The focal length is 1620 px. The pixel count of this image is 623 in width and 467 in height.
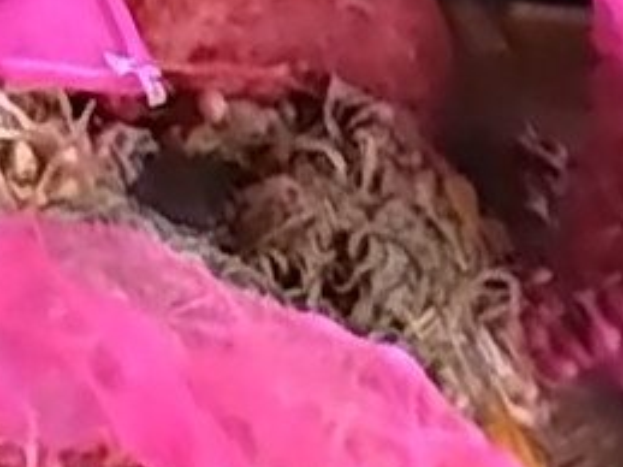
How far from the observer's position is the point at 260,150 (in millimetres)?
1448

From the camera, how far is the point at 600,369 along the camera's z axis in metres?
1.369

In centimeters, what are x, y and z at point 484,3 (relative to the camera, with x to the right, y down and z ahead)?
(17.4, -23.2, 163.8)

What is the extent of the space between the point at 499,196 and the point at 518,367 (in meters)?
0.430

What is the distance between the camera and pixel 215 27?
152.7 centimetres

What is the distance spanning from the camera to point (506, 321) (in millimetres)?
1352

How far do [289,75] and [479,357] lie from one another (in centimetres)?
34.2

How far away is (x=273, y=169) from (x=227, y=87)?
0.314 feet

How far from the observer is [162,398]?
599 millimetres

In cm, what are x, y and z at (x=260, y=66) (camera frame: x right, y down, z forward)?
(-4.6, -15.3, 147.6)

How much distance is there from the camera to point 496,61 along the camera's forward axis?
1.597 meters

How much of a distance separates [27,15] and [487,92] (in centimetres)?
50.1

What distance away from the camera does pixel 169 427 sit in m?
0.606

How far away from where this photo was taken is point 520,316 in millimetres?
1367

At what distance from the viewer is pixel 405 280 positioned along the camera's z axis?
1246 mm

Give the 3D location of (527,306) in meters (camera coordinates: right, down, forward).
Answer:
(0.181, 0.061, 1.371)
